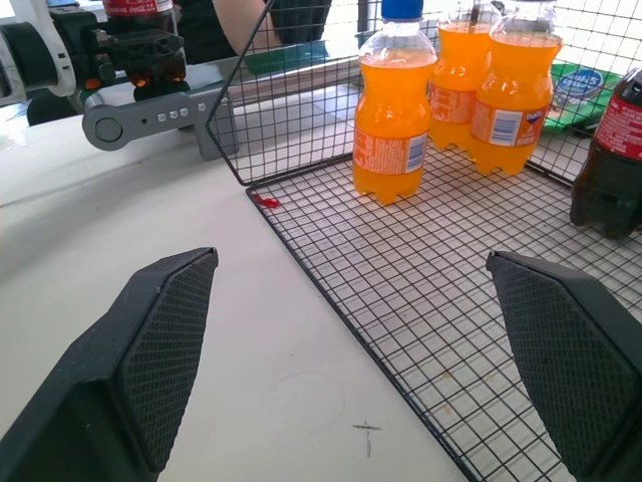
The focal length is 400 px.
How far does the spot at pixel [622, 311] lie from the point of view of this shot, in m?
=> 0.067m.
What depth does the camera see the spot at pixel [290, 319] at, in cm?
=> 26.3cm.
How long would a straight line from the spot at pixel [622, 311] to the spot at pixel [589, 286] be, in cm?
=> 0.7cm.
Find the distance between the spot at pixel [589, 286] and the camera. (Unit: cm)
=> 7.3cm.
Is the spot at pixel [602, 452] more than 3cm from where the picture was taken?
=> Yes.
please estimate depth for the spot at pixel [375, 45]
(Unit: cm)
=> 28.9cm.
